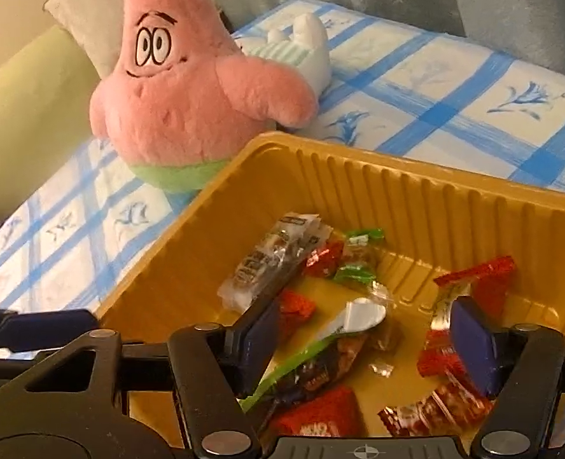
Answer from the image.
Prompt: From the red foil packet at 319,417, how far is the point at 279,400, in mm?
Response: 27 mm

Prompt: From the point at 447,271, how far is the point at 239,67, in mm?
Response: 224 mm

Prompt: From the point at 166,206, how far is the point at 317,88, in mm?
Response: 198 mm

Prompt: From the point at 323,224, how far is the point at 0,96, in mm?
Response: 1395 mm

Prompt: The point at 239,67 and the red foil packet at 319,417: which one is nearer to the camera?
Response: the red foil packet at 319,417

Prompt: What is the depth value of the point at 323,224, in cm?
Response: 35.8 cm

